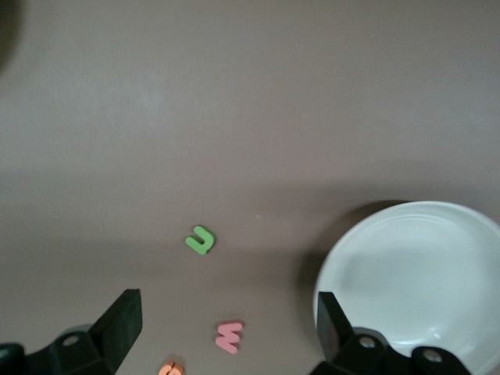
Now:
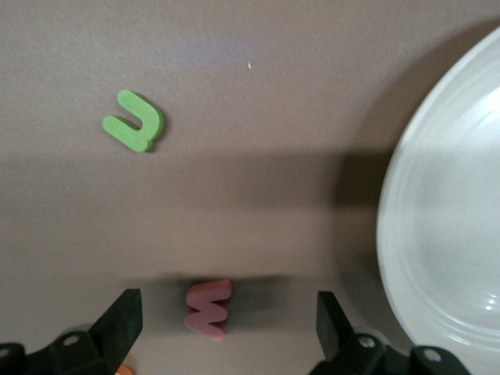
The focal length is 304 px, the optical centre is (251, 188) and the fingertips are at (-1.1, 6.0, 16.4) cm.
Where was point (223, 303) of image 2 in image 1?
[237, 333]
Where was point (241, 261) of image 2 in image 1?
[248, 310]
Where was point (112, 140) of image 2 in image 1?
[189, 248]
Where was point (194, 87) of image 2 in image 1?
[231, 224]
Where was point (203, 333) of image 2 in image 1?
[226, 349]
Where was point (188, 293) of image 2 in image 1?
[219, 325]
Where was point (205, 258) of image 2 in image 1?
[229, 307]
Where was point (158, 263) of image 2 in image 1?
[204, 309]
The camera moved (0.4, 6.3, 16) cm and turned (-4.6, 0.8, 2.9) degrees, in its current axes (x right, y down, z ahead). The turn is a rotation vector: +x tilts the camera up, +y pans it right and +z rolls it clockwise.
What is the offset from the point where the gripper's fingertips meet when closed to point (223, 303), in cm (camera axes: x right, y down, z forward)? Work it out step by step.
Match in image 1: (237, 333)
Lens distortion: small
Without the rotation = (237, 333) rotated by (4.6, -0.8, -2.9) degrees = (240, 305)
Parallax in x = 240 - 223 = 17 px
Pixels from centre = 240 - 251 = -11 px
Depth = (focal length × move right - pixels from centre × move ahead) / parallax = (304 × 0.4 - (-11) × 16) / 17 = (121.6 - (-176)) / 17 = 297.6 / 17 = 17.5 cm
Right of the camera = (x - centre x) × depth / focal length = (223 - 251) × 17.5 / 304 = -1.6 cm
Down from the camera = (y - centre y) × depth / focal length = (303 - 188) × 17.5 / 304 = 6.6 cm
From the fingertips = (right, down, depth) - fingertips = (-1.6, 6.6, 17.5) - (-1.1, 6.0, 16.4) = (-0.5, 0.6, 1.1) cm
If I closed now, would that point be between the fingertips? maybe
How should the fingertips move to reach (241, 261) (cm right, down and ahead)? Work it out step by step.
Match in image 1: (248, 310)
Lens distortion: small, but the parallax is too slight for a reliable depth
Estimated depth ≈ 16.8 cm
Right of the camera = (x - centre x) × depth / focal length = (241 - 251) × 16.8 / 304 = -0.6 cm
Down from the camera = (y - centre y) × depth / focal length = (261 - 188) × 16.8 / 304 = 4.0 cm
From the fingertips = (right, down, depth) - fingertips = (-0.6, 4.0, 16.8) - (-1.1, 6.0, 16.4) = (0.5, -2.0, 0.4) cm
If I closed now, would that point be between the fingertips? no
